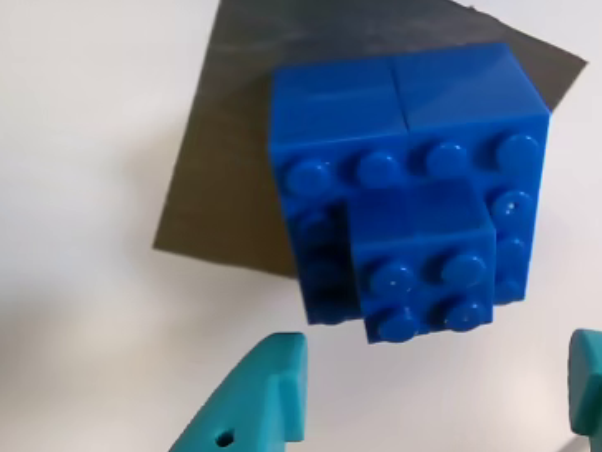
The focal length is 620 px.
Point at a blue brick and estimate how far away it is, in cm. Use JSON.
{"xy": [424, 235], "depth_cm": 6.0}
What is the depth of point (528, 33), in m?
0.076
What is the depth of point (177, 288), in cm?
10.4
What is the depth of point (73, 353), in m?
0.115
